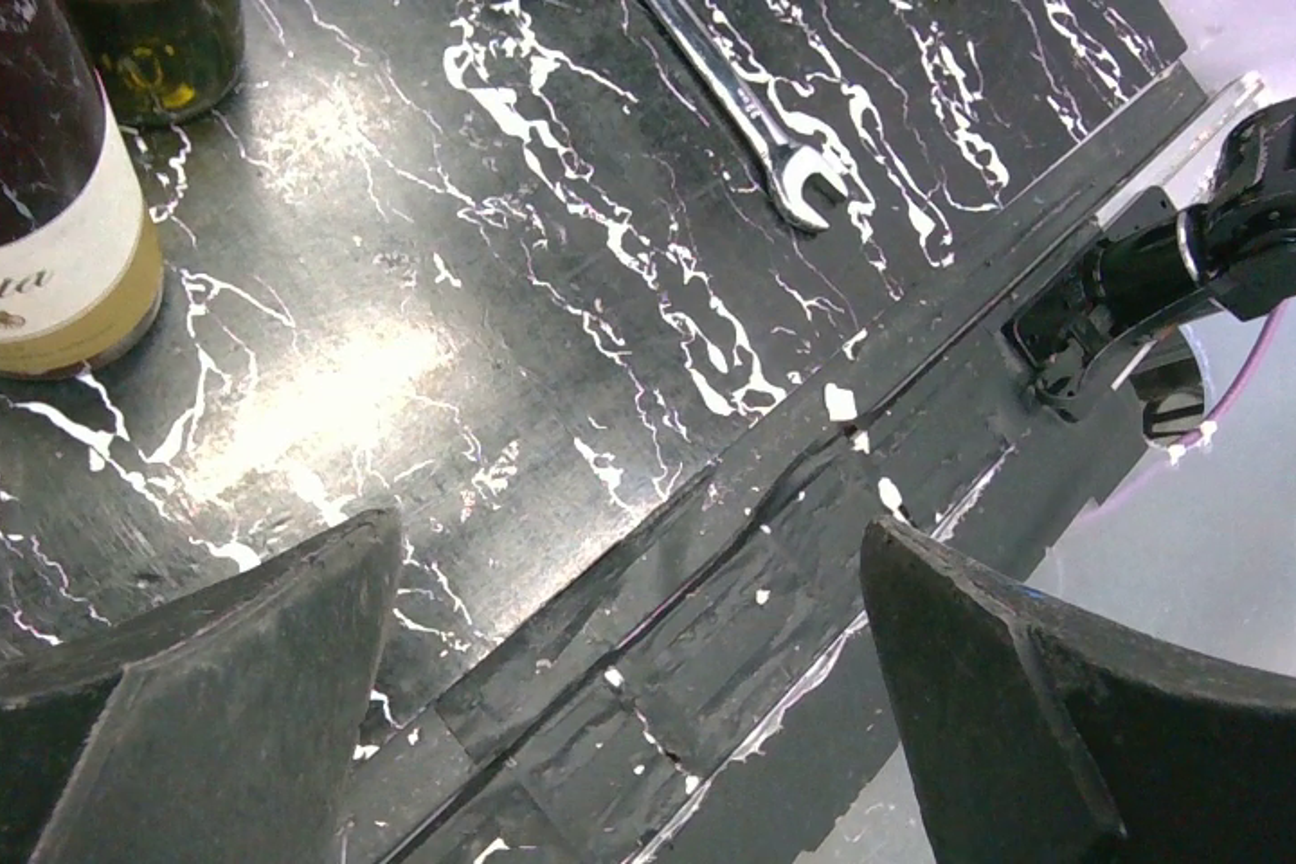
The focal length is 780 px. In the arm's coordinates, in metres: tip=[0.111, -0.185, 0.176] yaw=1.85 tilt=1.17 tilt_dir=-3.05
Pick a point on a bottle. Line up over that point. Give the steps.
Bottle: at (26, 247)
Spot straight below the gripper: (460, 584)
Gap right in the picture ≈ -0.123 m
Gap up in the picture ≈ 0.067 m
Picture right, in the arm's axes = (cos(yaw), sin(yaw)) = (cos(1.85), sin(1.85)) = (-0.276, 0.961)
Picture up, in the arm's axes = (-sin(yaw), cos(yaw)) = (-0.961, -0.276)
Move = gap right × picture right + gap up × picture up = -0.123 × (-0.276, 0.961) + 0.067 × (-0.961, -0.276) = (-0.030, -0.137) m
New position = tip + move = (0.111, -0.185) + (-0.030, -0.137) = (0.081, -0.322) m
Distance to move = √((-0.030)² + (-0.137)²) = 0.140 m
Lined up before moving (within 0.02 m)? 0.140 ≥ 0.02, so no
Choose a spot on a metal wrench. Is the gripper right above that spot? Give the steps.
Metal wrench: at (794, 162)
Spot straight below the gripper: (460, 584)
Gap right in the picture ≈ 0.155 m
Gap up in the picture ≈ 0.215 m
Picture right, in the arm's axes = (cos(yaw), sin(yaw)) = (cos(1.85), sin(1.85)) = (-0.276, 0.961)
Picture up, in the arm's axes = (-sin(yaw), cos(yaw)) = (-0.961, -0.276)
Move = gap right × picture right + gap up × picture up = 0.155 × (-0.276, 0.961) + 0.215 × (-0.961, -0.276) = (-0.249, 0.090) m
New position = tip + move = (0.111, -0.185) + (-0.249, 0.090) = (-0.138, -0.095) m
Distance to move = √((-0.249)² + 0.090²) = 0.265 m
Lined up (within 0.02 m)? 0.265 ≥ 0.02, so no
